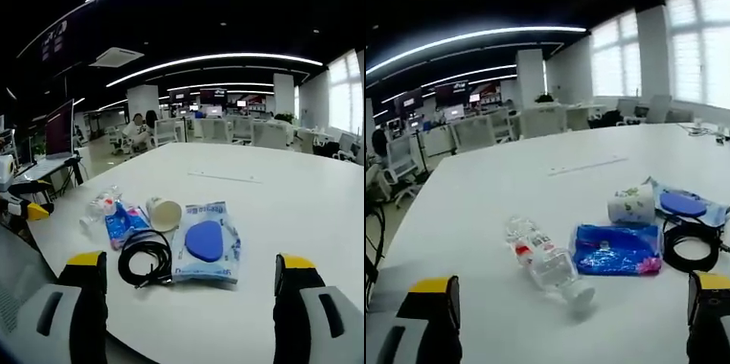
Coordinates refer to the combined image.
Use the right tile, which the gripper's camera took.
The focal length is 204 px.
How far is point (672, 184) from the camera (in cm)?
49.1
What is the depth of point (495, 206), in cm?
45.8
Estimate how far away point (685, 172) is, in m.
0.562
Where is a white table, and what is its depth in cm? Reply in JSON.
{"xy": [528, 185], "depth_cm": 54.8}
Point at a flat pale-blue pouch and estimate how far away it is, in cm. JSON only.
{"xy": [689, 207], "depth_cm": 36.1}
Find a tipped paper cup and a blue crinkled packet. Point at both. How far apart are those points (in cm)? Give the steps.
Tipped paper cup: pixel (631, 207), depth ≈ 33.0 cm
Blue crinkled packet: pixel (616, 247), depth ≈ 29.5 cm
Gap across the image ≈ 6.8 cm
Depth gap = 33.0 - 29.5 = 3.5 cm
Straight-line distance = √(gap across the image² + depth gap²) = √(6.8² + 3.5²) = 7.6 cm
